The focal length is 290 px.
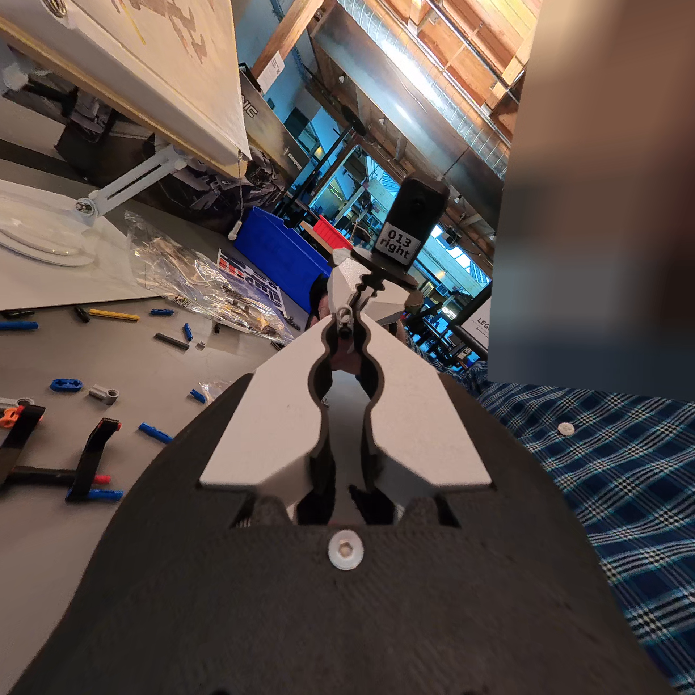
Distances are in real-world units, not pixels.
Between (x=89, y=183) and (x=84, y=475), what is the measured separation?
459mm

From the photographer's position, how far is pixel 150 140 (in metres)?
0.43

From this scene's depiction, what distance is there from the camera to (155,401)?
0.23m

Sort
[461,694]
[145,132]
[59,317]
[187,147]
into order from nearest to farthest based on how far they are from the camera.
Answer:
[461,694] → [59,317] → [187,147] → [145,132]

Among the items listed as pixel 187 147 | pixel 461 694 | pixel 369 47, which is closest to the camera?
pixel 461 694

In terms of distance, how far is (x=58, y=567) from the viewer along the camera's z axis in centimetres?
13.4

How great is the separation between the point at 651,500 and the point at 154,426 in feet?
1.13

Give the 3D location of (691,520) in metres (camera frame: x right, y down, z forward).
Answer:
(0.202, 0.102, 0.171)

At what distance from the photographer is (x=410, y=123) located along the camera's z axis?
12.619 feet

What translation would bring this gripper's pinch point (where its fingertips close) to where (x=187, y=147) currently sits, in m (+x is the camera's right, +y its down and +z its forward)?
(-0.146, -0.168, 0.115)

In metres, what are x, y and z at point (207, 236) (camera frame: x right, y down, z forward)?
(-0.287, -0.227, 0.597)

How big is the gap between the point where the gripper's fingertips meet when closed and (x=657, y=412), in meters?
0.26

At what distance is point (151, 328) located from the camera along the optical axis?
29.0 centimetres

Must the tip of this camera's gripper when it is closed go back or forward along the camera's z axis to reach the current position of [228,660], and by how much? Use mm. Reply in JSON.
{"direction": "back", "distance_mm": 113}

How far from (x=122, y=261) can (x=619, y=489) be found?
0.50 m

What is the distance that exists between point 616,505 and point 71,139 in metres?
0.72

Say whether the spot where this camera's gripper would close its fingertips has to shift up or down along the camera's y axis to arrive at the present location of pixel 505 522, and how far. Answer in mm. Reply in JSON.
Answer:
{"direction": "down", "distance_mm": 49}

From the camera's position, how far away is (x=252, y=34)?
4.69 meters

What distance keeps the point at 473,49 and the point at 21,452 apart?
13.651 feet

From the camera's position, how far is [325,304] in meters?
0.27

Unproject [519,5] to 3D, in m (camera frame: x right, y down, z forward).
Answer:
(1.609, -3.189, 2.720)

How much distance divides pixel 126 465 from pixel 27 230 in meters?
0.23

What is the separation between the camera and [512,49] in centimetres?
312.0

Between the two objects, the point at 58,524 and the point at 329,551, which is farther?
the point at 58,524

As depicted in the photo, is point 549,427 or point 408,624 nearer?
point 408,624

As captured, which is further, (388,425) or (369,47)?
(369,47)

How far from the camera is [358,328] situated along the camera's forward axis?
0.12 meters
